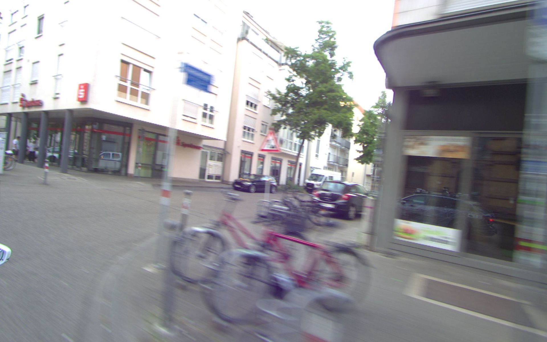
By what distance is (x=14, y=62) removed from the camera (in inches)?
754

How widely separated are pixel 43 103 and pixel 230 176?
13127mm

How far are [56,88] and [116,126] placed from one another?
3.30 metres

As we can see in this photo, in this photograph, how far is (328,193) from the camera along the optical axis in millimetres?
10954

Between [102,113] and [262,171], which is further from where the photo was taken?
[262,171]

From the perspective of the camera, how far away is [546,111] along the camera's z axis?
7.19ft

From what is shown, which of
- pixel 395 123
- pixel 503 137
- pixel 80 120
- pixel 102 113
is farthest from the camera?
pixel 80 120

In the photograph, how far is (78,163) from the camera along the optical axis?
2072 cm

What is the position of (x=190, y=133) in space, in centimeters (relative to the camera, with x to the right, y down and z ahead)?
(-538, -277, 1794)

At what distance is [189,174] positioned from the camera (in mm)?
21295

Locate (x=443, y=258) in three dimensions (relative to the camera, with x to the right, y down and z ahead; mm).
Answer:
(3223, 1467, 5383)

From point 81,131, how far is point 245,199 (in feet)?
36.2

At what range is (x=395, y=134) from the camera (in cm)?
596

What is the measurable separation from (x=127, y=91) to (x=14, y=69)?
8.40 m

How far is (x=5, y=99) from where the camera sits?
1988cm

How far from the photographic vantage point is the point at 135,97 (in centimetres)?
1742

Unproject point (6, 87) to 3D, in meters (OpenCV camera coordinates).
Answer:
(-18.78, -6.12, 19.71)

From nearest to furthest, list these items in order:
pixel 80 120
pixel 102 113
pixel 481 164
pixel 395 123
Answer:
1. pixel 395 123
2. pixel 481 164
3. pixel 102 113
4. pixel 80 120

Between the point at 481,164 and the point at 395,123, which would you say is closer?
the point at 395,123

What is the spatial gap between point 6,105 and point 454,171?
27280 millimetres

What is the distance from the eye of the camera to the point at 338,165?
42291 millimetres

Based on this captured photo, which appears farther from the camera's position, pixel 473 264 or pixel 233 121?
pixel 233 121

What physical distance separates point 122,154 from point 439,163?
16.8 m
